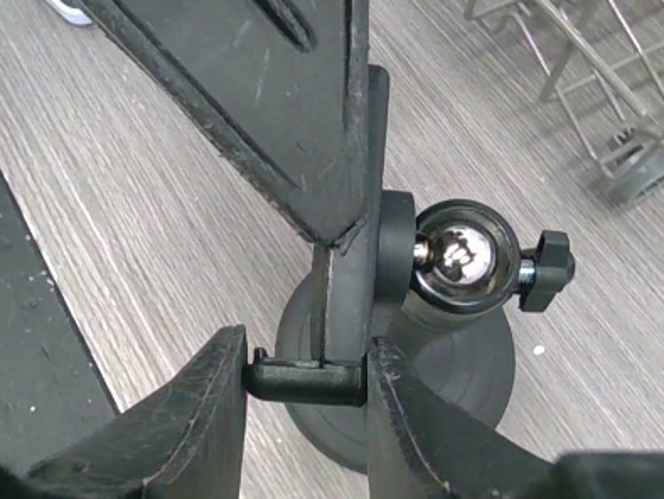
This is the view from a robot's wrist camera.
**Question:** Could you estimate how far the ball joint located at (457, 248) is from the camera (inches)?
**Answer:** 6 inches

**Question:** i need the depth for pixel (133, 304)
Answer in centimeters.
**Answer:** 33 centimeters

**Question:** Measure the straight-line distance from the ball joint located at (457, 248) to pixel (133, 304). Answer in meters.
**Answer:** 0.22 meters

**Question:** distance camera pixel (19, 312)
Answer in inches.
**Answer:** 13 inches

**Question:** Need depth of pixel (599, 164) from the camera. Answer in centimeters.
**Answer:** 32 centimeters

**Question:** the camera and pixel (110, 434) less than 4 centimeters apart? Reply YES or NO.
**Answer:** NO

